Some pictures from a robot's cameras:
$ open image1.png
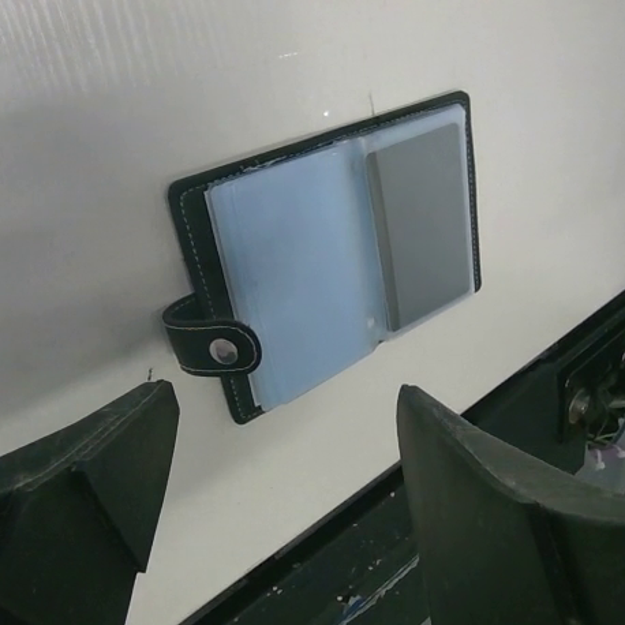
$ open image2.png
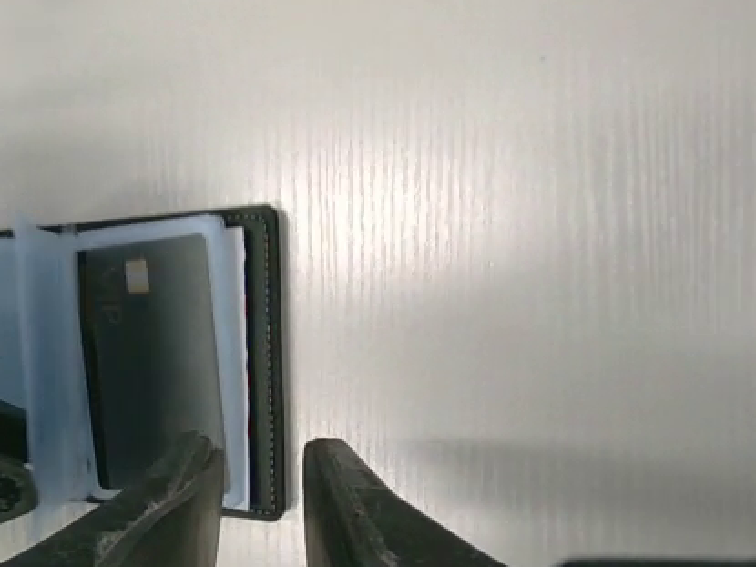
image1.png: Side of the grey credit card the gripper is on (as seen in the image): left
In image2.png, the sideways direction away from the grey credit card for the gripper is right.
